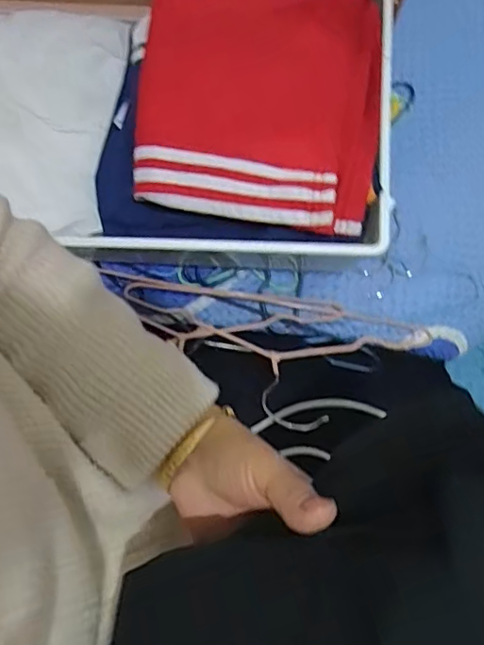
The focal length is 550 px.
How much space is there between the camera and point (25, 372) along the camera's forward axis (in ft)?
1.054

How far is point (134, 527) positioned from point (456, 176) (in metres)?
0.453

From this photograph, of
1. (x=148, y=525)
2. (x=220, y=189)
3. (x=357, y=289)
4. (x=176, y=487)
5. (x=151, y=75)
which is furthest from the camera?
(x=357, y=289)

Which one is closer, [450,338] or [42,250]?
[42,250]

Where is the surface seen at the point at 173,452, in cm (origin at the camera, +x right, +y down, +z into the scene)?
(-4.0, 7.4, 33.0)

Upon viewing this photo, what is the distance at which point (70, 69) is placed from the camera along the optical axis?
513 mm

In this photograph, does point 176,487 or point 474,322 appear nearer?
point 176,487

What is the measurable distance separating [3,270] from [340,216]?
0.812 ft

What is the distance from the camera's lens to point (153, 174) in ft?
1.423

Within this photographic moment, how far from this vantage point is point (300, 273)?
0.555m

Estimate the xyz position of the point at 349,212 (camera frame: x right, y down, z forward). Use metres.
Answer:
(0.086, -0.088, 0.434)

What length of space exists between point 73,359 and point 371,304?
330 millimetres

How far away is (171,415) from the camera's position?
328 millimetres

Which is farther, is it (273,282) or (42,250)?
(273,282)

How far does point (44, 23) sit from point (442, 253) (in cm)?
44.9

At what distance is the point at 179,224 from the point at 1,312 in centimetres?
17.1

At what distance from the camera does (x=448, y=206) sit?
21.89 inches

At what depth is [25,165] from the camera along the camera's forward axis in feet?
1.775

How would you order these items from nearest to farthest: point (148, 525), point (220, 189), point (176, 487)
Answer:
point (176, 487)
point (148, 525)
point (220, 189)

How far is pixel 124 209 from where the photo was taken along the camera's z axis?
0.454 metres

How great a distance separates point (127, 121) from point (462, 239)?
0.350 metres

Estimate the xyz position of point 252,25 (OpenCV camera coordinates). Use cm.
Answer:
(0.9, -25.2, 44.7)

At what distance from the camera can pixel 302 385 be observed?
0.459 m
